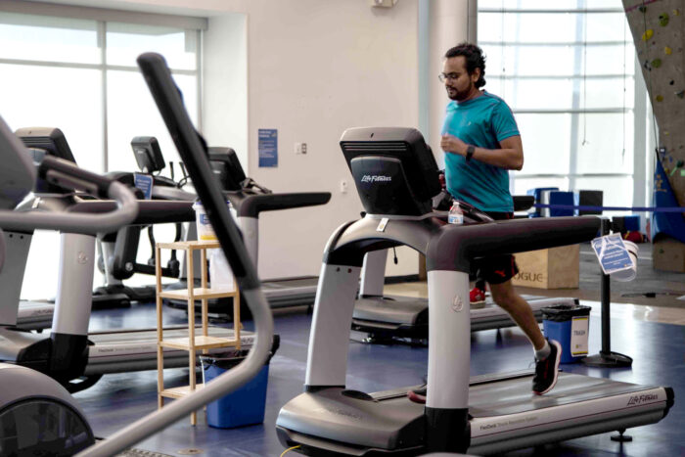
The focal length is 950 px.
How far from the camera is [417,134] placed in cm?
361

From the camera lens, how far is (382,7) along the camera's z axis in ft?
33.9

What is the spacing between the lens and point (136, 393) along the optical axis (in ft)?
16.9

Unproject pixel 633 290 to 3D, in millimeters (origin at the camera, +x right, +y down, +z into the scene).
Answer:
(2899, 614, 9469)

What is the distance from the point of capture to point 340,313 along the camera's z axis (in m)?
3.83

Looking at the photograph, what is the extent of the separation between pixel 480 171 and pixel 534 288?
567 cm

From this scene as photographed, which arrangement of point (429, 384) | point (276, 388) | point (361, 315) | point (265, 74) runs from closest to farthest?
point (429, 384) < point (276, 388) < point (361, 315) < point (265, 74)

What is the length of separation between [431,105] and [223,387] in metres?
9.20

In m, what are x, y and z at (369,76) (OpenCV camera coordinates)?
(0.29, -1.64, 10.27)

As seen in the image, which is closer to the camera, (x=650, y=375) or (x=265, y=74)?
(x=650, y=375)

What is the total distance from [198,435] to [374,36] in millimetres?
6827

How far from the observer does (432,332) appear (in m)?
3.42

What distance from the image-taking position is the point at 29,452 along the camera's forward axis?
2695mm

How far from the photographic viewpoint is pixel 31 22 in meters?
8.84

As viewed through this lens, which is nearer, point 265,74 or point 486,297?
point 486,297

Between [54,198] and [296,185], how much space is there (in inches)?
189

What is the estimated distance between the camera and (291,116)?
9.69m

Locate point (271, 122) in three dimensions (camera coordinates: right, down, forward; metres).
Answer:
(-0.71, -1.06, 9.55)

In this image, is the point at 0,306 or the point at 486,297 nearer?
the point at 0,306

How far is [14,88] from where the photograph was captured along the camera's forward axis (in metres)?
8.83

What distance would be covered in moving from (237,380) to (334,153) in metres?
8.61

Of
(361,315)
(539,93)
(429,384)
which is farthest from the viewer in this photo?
(539,93)

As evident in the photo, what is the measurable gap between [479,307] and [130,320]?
283 cm
